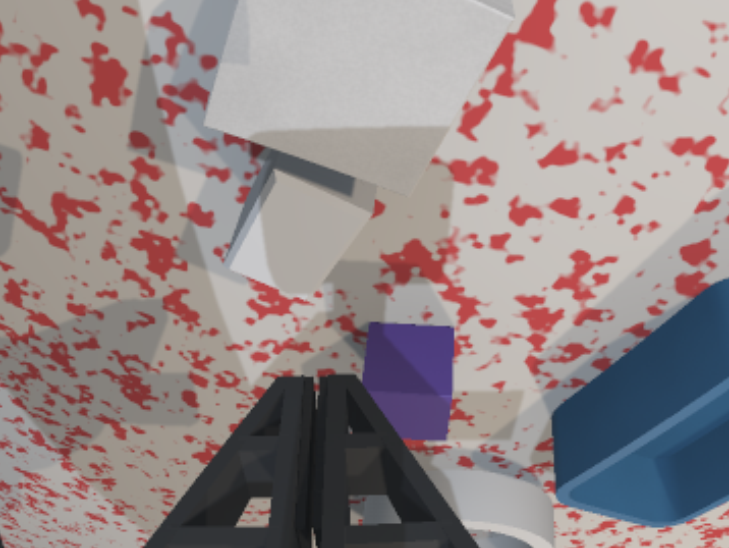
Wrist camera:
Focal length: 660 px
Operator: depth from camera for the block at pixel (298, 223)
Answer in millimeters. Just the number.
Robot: 141
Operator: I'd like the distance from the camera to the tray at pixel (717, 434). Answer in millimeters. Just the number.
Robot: 225
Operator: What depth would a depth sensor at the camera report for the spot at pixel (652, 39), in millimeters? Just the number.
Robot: 129
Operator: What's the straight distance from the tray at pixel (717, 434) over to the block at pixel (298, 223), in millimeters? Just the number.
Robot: 187
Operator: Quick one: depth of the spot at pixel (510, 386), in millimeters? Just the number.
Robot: 226
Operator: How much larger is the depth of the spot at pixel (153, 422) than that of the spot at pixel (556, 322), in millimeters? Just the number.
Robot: 74
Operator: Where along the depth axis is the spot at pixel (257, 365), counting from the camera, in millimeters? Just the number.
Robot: 232
